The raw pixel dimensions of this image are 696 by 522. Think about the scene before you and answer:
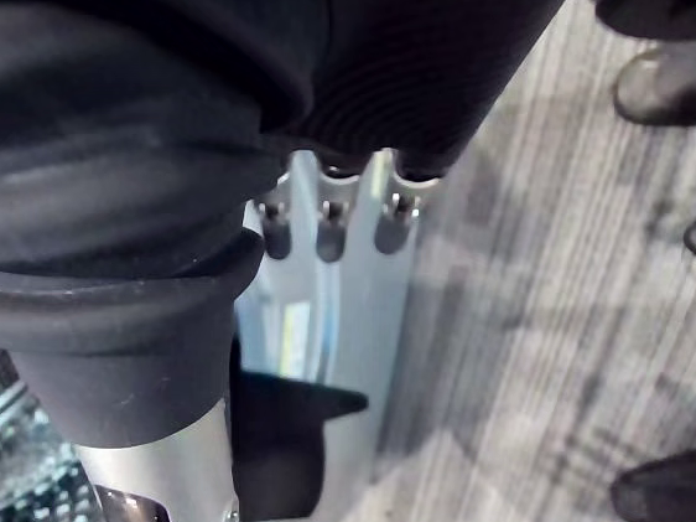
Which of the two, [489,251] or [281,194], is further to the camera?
[489,251]

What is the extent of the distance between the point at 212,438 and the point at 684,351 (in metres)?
0.478

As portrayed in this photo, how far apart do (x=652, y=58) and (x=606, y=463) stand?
1.371ft

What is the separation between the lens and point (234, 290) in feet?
0.223

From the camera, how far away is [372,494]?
54.8cm

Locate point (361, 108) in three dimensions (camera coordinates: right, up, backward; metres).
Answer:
(0.002, 0.030, -0.077)

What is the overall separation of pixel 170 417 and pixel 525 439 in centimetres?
50.6

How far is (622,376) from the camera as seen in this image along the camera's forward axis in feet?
1.358

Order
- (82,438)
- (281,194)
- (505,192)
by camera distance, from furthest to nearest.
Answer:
(505,192) > (281,194) > (82,438)

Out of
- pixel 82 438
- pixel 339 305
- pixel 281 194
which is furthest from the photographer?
pixel 339 305

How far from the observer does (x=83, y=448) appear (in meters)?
0.068

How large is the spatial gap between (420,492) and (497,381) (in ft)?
0.709

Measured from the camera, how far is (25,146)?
0.131 ft

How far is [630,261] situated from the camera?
1.323 feet

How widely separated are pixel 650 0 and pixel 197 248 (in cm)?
12.9

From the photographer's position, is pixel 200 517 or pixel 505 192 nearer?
pixel 200 517

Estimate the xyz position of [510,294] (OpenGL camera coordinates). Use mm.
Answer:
(193, -41, -462)

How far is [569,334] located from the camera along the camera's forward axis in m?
0.435

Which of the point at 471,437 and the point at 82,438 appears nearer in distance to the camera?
the point at 82,438

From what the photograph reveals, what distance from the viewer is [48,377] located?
0.056 metres

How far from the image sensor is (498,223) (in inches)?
18.26

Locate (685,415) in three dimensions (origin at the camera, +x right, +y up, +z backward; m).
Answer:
(0.340, -0.157, -0.390)

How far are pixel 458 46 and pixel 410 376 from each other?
51.4cm
